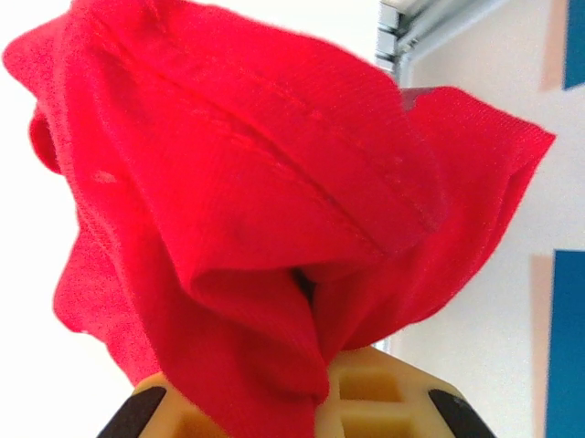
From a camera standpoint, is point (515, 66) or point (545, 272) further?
point (515, 66)

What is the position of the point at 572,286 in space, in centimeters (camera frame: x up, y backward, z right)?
(-4.3, -22.4, 17.8)

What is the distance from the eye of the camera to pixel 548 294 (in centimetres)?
23.5

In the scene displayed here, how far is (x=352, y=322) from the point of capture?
67 mm

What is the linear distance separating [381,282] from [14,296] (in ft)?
0.90

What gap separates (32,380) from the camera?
0.24m

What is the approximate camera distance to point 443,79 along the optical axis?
0.36 meters

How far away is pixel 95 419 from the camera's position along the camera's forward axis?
0.841ft

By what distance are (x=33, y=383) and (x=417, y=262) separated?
11.34 inches

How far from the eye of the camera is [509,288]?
0.26 metres

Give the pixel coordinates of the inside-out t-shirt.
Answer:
[255,182]

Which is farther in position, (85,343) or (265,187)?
(85,343)

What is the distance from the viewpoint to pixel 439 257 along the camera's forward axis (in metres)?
0.07

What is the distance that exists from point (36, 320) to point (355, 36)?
0.35 metres

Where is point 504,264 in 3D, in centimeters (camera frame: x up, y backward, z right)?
(-3.4, -26.8, 16.1)

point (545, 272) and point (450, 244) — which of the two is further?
point (545, 272)

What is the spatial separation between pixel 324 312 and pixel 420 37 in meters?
0.39

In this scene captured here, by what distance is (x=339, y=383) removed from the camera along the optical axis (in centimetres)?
7.3
